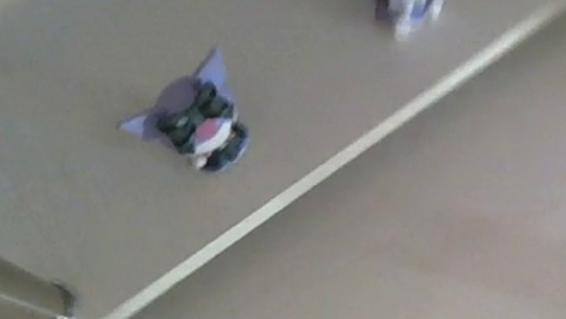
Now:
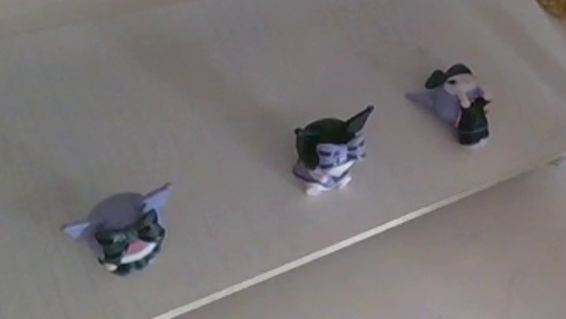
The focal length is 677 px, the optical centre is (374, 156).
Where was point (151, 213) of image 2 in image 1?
[208, 85]
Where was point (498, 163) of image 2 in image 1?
out of view
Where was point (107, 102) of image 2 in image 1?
[163, 8]
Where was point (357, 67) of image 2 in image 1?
out of view
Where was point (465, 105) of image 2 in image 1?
out of view
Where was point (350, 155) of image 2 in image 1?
out of view
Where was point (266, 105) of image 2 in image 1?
out of view
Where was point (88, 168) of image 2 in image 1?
[160, 78]
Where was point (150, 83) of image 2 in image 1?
out of view
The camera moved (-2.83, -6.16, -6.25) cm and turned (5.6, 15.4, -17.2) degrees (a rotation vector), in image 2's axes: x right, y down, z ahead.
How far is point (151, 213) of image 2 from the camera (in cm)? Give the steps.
In image 1: (208, 85)
Lens distortion: small
With the camera's turn undone = (208, 85) rotated by (-5.6, -15.4, 17.2) degrees = (24, 68)
Disparity in y = 68 - 213 = -145 px
Pixels from centre = 68 - 156 = -88 px
Depth = (focal length · move down - pixels from centre · move ahead) / disparity = (677 · (-6.16) - (-88) · (-6.25)) / (-145) = (-4170.32 - 550) / (-145) = -4720.32 / (-145) = 32.6 cm
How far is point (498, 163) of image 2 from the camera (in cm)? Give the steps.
In image 1: out of view, so can't triangulate
Estimated depth ≈ 47.3 cm
